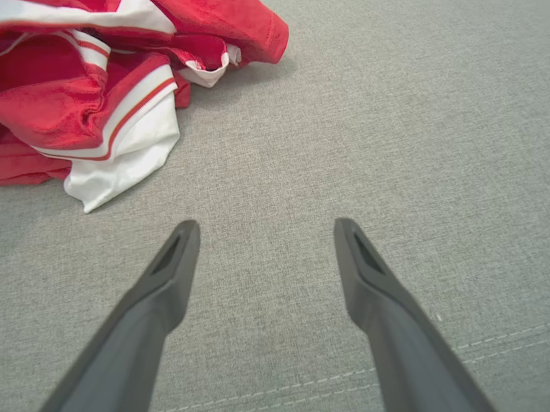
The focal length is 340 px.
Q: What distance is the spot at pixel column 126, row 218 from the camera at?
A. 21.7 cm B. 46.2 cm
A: A. 21.7 cm
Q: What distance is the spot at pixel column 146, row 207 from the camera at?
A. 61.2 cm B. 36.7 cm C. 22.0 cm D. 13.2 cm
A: C. 22.0 cm
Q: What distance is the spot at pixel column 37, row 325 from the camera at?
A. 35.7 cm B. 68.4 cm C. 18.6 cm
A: C. 18.6 cm
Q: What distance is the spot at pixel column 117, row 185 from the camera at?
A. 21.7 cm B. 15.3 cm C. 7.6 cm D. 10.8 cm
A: A. 21.7 cm
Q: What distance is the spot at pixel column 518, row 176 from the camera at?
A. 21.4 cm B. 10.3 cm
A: A. 21.4 cm
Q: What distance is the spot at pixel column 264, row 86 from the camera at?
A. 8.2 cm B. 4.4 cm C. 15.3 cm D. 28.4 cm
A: D. 28.4 cm
